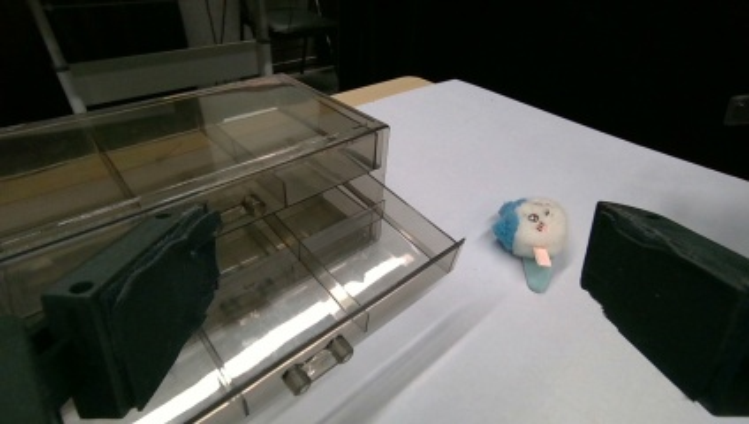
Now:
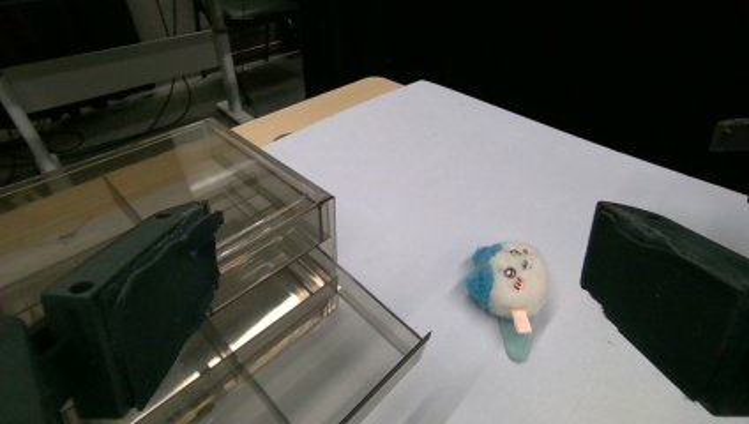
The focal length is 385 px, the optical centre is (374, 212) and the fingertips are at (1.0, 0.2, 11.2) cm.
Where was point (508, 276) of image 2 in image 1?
[531, 221]
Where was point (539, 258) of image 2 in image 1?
[560, 209]
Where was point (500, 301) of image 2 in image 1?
[524, 240]
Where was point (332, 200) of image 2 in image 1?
[387, 129]
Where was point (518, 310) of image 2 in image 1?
[540, 248]
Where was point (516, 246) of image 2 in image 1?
[540, 200]
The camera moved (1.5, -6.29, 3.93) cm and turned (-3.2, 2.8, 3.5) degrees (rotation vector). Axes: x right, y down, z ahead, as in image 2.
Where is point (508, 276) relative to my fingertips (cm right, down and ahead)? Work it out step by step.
Match in image 1: (531, 221)
Lens distortion: small
Corrected for the turn = (531, 221) rotated by (3.2, -2.8, -3.5) degrees = (509, 191)
Disparity in y = 191 - 276 = -85 px
Pixels from centre = 191 - 212 = -21 px
Depth = (focal length × move down - pixels from centre × move ahead) / disparity = (385 × (-6.29) - (-21) × 3.93) / (-85) = (-2421.65 - (-82.53)) / (-85) = -2339.12 / (-85) = 27.5 cm
Right of the camera = (x - centre x) × depth / focal length = (508 - 374) × 27.5 / 385 = 9.6 cm
Down from the camera = (y - centre y) × depth / focal length = (276 - 212) × 27.5 / 385 = 4.6 cm
From the fingertips = (right, down, depth) - fingertips = (9.6, 4.6, 27.5) - (1.0, 0.2, 11.2) = (8.6, 4.4, 16.3) cm
Between the fingers? no
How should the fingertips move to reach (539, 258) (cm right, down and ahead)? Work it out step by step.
Match in image 1: (560, 209)
Lens distortion: small
Corrected for the turn = (560, 209) rotated by (3.2, -2.8, -3.5) degrees = (537, 177)
Disparity in y = 177 - 258 = -81 px
Pixels from centre = 177 - 212 = -35 px
Depth = (focal length × move down - pixels from centre × move ahead) / disparity = (385 × (-6.29) - (-35) × 3.93) / (-81) = (-2421.65 - (-137.55)) / (-81) = -2284.1 / (-81) = 28.2 cm
Right of the camera = (x - centre x) × depth / focal length = (539 - 374) × 28.2 / 385 = 12.1 cm
Down from the camera = (y - centre y) × depth / focal length = (258 - 212) × 28.2 / 385 = 3.4 cm
From the fingertips = (right, down, depth) - fingertips = (12.1, 3.4, 28.2) - (1.0, 0.2, 11.2) = (11.1, 3.2, 17.0) cm
Between the fingers? no
